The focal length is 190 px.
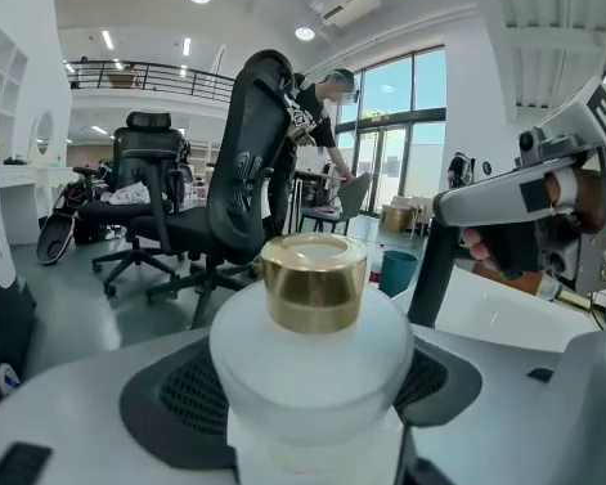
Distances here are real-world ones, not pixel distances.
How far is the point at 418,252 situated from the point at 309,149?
4.355 m

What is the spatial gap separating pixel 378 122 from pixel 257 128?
4705mm

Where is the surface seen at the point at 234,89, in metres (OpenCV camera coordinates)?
(-0.200, -0.433, 0.443)

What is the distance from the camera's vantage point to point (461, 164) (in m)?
1.885

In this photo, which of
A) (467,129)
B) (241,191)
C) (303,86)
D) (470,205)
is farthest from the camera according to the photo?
(467,129)

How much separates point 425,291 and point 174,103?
5.654 metres

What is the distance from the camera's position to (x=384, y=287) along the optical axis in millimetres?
1167

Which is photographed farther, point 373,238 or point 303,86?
point 373,238

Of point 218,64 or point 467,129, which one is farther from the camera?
point 218,64

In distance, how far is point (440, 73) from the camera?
2623mm

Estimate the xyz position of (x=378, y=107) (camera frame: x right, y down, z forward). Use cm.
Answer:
(187.7, -335.6, 395.9)

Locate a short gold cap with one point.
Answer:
(313, 282)

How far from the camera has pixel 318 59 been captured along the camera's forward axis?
14.283ft

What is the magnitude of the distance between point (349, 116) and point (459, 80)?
117.79 inches

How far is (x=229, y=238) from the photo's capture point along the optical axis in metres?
0.644

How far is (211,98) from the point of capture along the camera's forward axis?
388.8 centimetres

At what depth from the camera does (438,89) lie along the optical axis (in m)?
2.786

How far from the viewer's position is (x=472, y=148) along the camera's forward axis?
245.8cm
